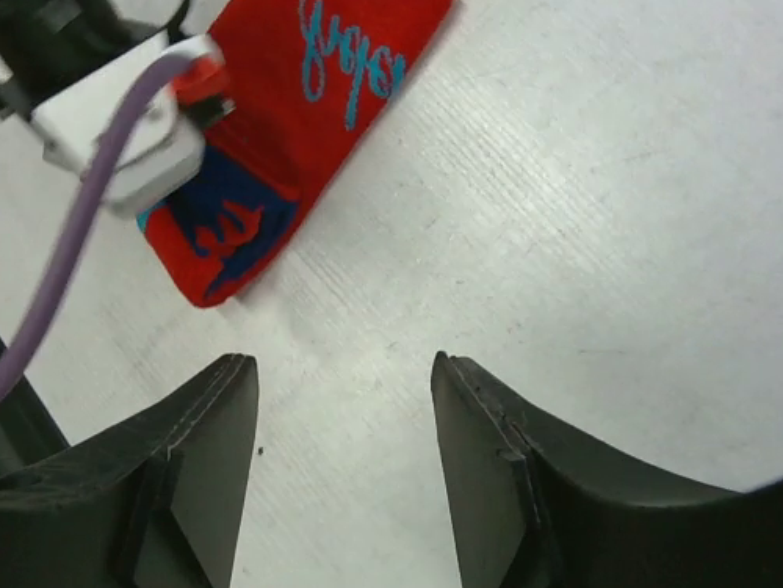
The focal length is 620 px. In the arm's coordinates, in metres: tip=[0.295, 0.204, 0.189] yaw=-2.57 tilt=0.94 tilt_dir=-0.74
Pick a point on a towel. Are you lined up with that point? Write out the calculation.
Towel: pixel (318, 65)
Going straight down, the gripper lands at: (458, 328)
Gap right in the image: about -0.080 m
Gap up in the image: about 0.150 m
Image right, in the arm's axes = (cos(yaw), sin(yaw)) = (cos(-2.57), sin(-2.57)) = (-0.841, -0.541)
Image up, in the arm's axes = (-sin(yaw), cos(yaw)) = (0.541, -0.841)
Move = gap right * image right + gap up * image up = -0.080 * (-0.841, -0.541) + 0.150 * (0.541, -0.841) = (0.148, -0.083) m
Target = tip + move = (0.295, 0.204) + (0.148, -0.083) = (0.443, 0.121) m
Distance to move = sqrt(0.148^2 + (-0.083)^2) = 0.170 m
Lined up (within 0.02 m)? 0.170 >= 0.02, so no
